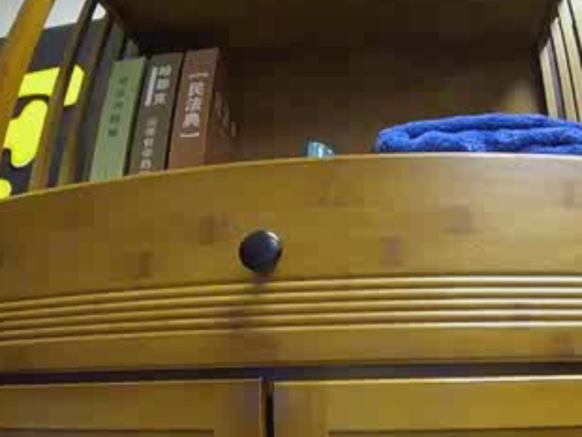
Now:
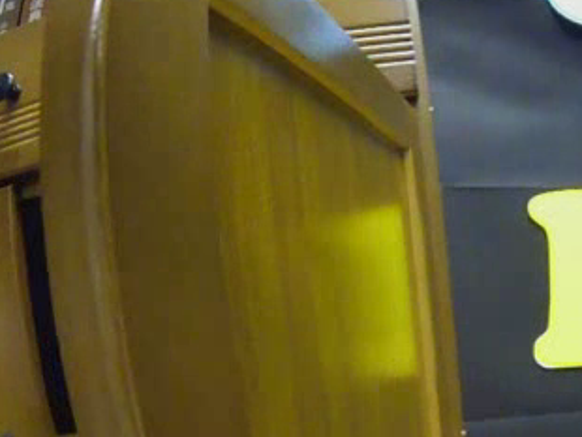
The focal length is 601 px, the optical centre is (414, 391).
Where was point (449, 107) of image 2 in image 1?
hidden
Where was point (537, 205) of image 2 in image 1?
out of view
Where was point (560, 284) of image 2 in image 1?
out of view
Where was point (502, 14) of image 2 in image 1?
out of view
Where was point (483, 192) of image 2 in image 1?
out of view
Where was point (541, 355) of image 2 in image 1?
out of view
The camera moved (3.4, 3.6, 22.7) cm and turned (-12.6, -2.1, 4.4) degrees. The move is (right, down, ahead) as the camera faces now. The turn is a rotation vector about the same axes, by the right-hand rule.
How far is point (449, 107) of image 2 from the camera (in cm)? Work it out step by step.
Same point in image 1: hidden, so can't triangulate
Estimated depth ≈ 79.4 cm
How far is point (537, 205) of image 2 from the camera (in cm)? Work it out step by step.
Same point in image 1: out of view, so can't triangulate
Estimated depth ≈ 80.0 cm
